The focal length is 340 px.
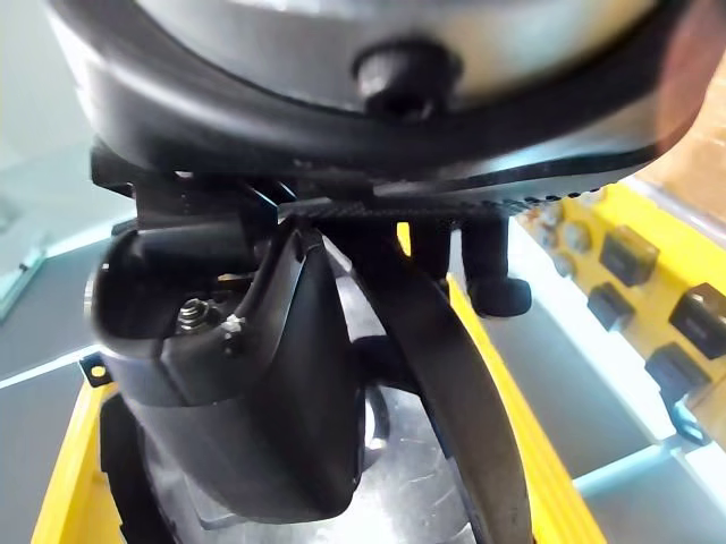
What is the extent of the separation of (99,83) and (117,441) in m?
0.135

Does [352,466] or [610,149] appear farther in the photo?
[352,466]

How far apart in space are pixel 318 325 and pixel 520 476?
0.209ft

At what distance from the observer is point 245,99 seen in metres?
0.050

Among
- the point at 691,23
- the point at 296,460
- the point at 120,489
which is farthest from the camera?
the point at 120,489

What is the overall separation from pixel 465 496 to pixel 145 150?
92 mm

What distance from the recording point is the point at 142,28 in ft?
0.153

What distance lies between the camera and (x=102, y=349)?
0.053m

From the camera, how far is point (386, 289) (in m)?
0.090

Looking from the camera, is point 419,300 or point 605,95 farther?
point 419,300

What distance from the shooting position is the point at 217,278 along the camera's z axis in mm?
66

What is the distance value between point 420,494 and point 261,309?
0.253 ft

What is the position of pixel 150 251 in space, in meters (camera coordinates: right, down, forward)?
(-0.040, -0.005, 0.063)

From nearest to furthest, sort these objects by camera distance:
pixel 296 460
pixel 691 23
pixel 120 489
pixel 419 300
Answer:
pixel 691 23
pixel 296 460
pixel 419 300
pixel 120 489

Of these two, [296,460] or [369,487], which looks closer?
[296,460]

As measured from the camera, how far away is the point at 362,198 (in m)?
0.071

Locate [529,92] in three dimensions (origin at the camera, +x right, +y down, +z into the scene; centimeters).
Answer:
(2.4, -2.8, 5.2)

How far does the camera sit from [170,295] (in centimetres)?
6.5

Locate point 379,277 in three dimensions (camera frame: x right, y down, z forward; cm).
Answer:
(0.3, 0.0, 9.2)

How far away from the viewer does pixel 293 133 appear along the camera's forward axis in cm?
5.1

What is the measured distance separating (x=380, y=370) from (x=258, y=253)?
4.8 centimetres

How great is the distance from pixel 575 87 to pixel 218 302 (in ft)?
0.219

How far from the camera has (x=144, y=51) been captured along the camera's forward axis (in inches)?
1.88
